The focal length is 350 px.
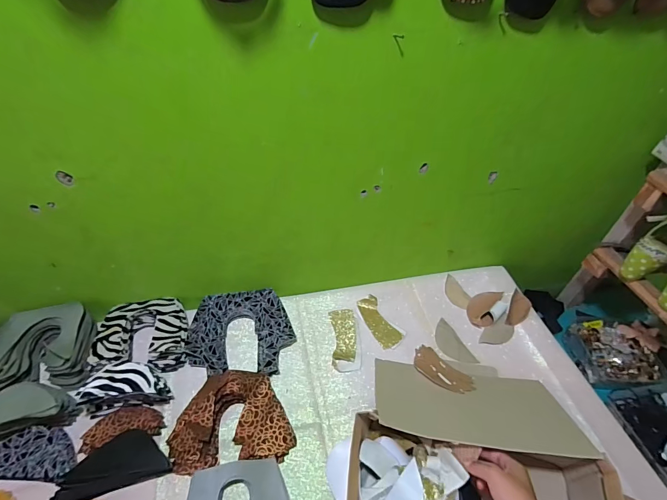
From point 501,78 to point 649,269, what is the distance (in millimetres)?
488

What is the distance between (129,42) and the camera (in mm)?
420

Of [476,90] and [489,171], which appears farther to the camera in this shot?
[489,171]

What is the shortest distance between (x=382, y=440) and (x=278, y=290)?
374 millimetres

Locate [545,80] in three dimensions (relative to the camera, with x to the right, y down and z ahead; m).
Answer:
(0.346, -0.276, 0.566)

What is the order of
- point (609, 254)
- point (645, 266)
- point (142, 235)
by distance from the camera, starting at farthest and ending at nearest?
point (609, 254), point (645, 266), point (142, 235)

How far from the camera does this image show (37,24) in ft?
1.246

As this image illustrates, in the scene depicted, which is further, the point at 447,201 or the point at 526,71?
the point at 447,201

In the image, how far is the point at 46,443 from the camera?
1.777ft

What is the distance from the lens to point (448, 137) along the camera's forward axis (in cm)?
59.7

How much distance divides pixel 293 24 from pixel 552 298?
94.8 cm

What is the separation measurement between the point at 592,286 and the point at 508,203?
44.2 cm

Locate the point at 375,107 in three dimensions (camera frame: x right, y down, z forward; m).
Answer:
(0.065, -0.217, 0.530)

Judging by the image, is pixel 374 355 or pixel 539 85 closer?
pixel 539 85

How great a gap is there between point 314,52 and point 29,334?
0.701m

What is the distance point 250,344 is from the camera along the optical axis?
0.711m

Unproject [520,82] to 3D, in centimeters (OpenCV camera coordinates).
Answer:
(30.0, -27.0, 56.0)

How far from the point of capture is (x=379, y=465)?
0.505 m

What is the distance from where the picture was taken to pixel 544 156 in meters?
0.682

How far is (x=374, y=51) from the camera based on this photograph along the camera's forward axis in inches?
18.47

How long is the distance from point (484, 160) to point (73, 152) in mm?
664

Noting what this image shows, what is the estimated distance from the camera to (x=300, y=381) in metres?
0.654

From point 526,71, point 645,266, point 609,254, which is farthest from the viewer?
point 609,254
